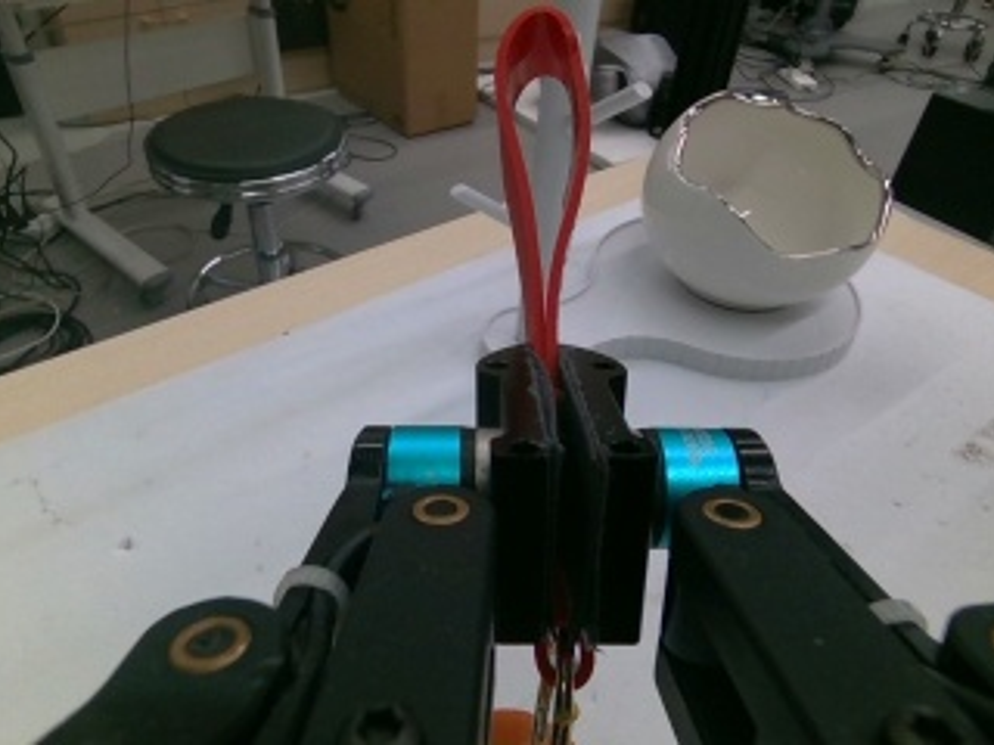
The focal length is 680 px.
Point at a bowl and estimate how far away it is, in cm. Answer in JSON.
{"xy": [765, 184], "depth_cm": 43.1}
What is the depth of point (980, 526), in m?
0.307
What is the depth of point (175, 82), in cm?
169.3
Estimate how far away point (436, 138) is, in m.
2.240
